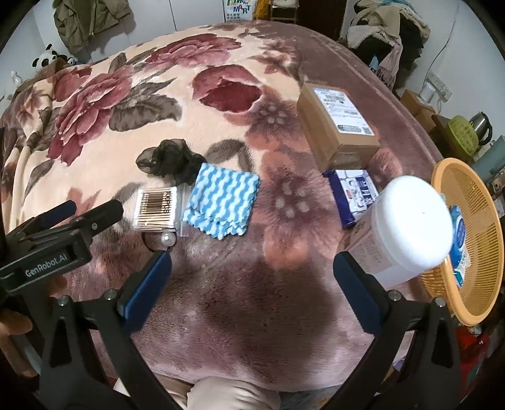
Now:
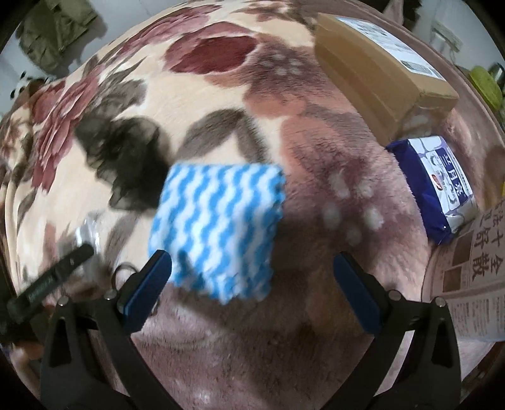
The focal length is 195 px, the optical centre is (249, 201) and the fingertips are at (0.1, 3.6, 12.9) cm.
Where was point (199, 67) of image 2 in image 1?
[220, 105]
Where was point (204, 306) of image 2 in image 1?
[205, 245]
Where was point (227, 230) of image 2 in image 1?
[230, 199]
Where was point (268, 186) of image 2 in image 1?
[252, 183]
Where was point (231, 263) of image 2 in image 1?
[230, 215]
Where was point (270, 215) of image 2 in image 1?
[251, 196]
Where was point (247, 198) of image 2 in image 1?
[242, 187]
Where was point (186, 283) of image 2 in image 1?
[201, 225]
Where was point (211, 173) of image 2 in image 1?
[225, 172]
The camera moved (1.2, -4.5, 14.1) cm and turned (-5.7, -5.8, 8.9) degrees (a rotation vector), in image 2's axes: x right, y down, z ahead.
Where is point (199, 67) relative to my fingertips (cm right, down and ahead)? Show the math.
Same point in image 1: (220, 105)
Lens distortion: too large to triangulate
Estimated depth ≈ 21.7 cm
Right of the camera ≈ -6.9 cm
Down from the camera ≈ -18.6 cm
Offset = (right, down, depth) − fingertips = (-6.9, -18.6, 21.7) − (0.1, 3.6, 12.9) = (-7.0, -22.2, 8.8) cm
Is that point where the fingertips would close? no
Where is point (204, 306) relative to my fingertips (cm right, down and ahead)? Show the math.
Same point in image 1: (205, 245)
Lens distortion: too large to triangulate
Estimated depth ≈ 14.0 cm
Right of the camera ≈ -3.7 cm
Down from the camera ≈ 8.6 cm
Offset = (right, down, depth) − fingertips = (-3.7, 8.6, 14.0) − (0.1, 3.6, 12.9) = (-3.8, 5.0, 1.1) cm
Is that point where the fingertips would close? no
